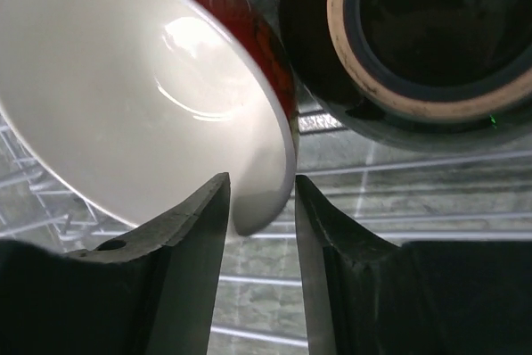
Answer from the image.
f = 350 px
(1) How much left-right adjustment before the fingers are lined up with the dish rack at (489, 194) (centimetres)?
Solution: From here, 11.4 centimetres to the right.
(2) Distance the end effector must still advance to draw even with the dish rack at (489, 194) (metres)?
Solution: Approximately 0.010 metres.
